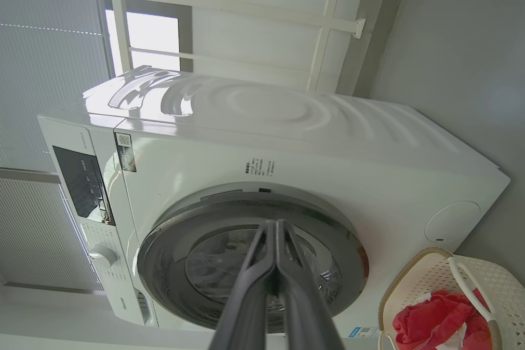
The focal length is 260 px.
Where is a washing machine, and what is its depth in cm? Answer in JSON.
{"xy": [197, 155], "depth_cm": 40.4}
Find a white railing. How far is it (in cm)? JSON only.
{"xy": [324, 21], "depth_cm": 100.5}
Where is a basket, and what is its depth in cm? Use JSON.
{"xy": [440, 270], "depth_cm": 49.3}
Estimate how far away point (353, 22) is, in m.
1.005
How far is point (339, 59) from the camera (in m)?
1.140
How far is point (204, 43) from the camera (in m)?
1.122
